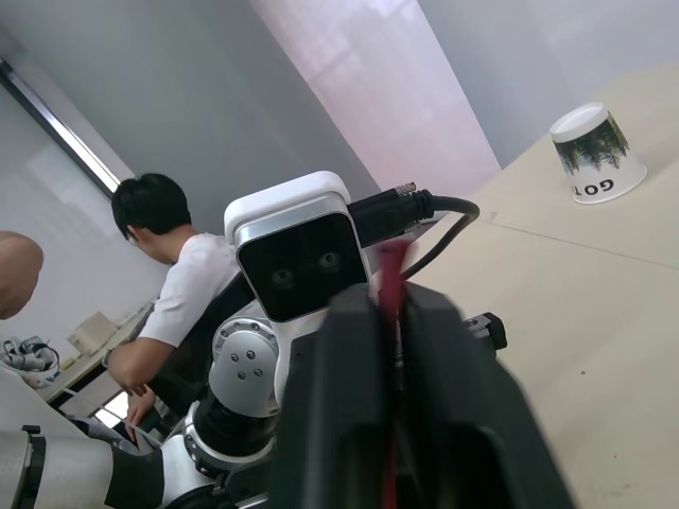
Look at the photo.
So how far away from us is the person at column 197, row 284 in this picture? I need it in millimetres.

1117 millimeters.

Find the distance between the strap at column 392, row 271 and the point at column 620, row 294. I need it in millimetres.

344 millimeters.

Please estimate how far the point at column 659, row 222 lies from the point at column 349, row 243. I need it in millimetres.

378 millimeters.

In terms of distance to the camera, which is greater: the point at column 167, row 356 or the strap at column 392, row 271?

The point at column 167, row 356.

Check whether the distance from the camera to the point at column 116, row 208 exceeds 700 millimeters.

Yes.

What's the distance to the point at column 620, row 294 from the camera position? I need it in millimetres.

343 millimeters.

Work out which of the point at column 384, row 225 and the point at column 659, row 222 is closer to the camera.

The point at column 384, row 225.

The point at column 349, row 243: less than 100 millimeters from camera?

No.

